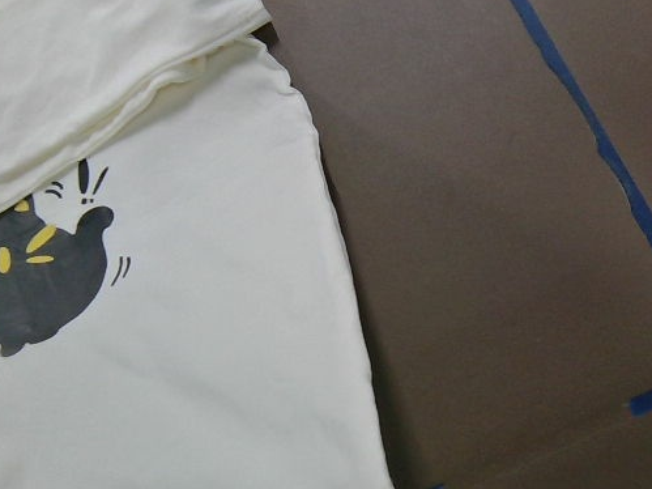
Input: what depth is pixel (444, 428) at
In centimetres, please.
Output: 35.1 centimetres
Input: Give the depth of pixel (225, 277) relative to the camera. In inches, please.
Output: 15.7 inches
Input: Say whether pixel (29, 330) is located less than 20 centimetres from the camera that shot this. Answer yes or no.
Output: no
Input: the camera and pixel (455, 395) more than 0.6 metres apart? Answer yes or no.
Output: no
